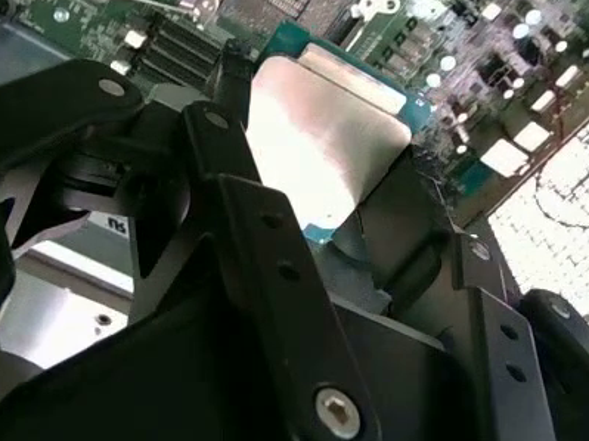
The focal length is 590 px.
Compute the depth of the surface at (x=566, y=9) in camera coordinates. 30.9 centimeters.
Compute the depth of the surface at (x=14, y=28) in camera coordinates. 30.1 centimeters.
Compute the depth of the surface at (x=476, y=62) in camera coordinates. 32.7 centimeters.
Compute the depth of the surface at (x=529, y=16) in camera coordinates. 30.3 centimeters.
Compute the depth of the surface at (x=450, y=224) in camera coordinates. 12.8 centimeters.
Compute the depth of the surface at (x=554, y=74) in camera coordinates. 32.4 centimeters.
